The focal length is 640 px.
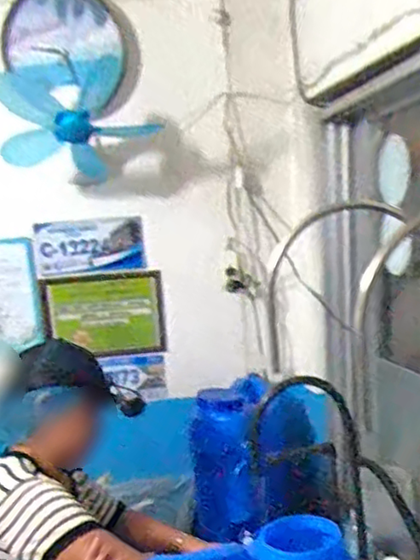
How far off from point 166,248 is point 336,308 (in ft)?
1.59

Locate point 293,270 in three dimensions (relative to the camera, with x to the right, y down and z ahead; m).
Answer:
(0.223, -0.015, 1.737)

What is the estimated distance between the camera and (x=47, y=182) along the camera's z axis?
159.4 cm

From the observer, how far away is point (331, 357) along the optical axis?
1.76 m

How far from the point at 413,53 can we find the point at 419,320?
0.75 m

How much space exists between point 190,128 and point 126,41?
0.24 meters

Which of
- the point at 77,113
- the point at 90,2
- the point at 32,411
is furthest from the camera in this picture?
the point at 90,2

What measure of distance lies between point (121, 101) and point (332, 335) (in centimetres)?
80.8

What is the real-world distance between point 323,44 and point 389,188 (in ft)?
1.21

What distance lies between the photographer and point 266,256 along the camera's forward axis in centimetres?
178.9

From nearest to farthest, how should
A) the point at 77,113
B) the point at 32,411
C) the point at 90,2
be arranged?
1. the point at 32,411
2. the point at 77,113
3. the point at 90,2

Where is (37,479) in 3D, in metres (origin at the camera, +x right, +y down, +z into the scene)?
(-0.311, 0.360, 1.104)

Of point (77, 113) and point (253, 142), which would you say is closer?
point (77, 113)

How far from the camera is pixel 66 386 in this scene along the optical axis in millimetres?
1295

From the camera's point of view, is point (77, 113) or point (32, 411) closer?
point (32, 411)

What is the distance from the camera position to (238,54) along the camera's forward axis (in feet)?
5.63

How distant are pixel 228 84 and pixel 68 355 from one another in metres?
0.82

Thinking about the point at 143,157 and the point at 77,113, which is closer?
the point at 77,113

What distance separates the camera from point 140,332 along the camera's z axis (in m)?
1.77

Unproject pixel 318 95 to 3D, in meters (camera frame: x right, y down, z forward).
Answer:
(0.242, -0.397, 1.527)

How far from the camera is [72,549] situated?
1.03 metres

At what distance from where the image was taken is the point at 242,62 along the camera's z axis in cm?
172.1

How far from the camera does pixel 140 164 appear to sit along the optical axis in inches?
67.95
